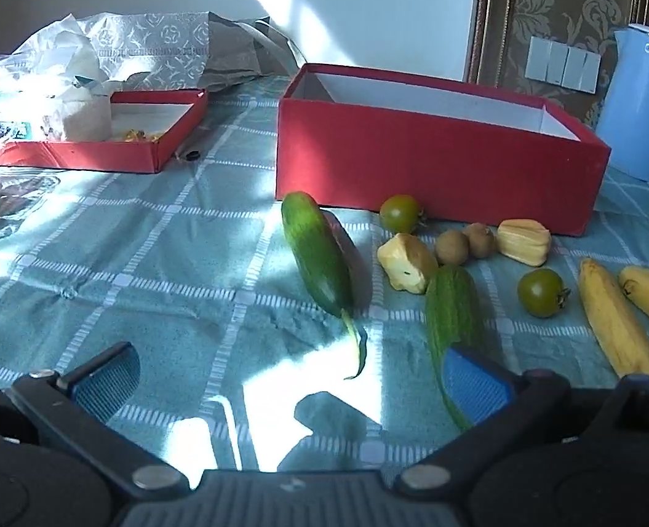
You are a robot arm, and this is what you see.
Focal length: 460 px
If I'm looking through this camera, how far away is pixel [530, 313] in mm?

309

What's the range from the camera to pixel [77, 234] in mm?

342

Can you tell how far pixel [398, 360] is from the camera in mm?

270

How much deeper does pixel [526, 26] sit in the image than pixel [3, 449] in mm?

708

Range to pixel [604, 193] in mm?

513

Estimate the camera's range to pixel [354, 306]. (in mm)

306

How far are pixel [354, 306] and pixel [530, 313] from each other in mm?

130

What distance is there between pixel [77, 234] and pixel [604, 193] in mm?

599

